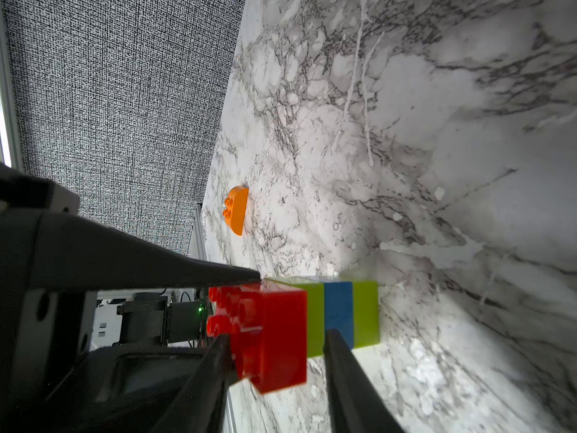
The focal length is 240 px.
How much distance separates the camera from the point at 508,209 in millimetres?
95

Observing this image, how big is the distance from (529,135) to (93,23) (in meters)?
0.639

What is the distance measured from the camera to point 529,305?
89mm

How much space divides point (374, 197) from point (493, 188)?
57 millimetres

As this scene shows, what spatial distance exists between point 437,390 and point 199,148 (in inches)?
24.75

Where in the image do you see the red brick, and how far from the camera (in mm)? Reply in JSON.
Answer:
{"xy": [276, 329], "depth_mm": 91}

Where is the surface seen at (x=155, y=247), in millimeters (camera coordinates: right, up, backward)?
(-47, -10, -83)

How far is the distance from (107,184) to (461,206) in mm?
720

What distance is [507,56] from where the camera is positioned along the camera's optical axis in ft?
0.324

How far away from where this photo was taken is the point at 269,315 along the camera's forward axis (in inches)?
3.56

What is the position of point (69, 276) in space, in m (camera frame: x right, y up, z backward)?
(-0.065, -0.017, -0.069)

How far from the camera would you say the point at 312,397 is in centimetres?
18.2

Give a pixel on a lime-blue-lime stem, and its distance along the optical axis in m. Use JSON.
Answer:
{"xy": [339, 311], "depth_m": 0.124}

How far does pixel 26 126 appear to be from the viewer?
468mm

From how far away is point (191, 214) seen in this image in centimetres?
71.3

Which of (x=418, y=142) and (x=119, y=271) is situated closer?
(x=119, y=271)

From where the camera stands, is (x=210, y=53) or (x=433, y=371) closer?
(x=433, y=371)

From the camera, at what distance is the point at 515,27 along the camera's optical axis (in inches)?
3.83

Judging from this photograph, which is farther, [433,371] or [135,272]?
[433,371]
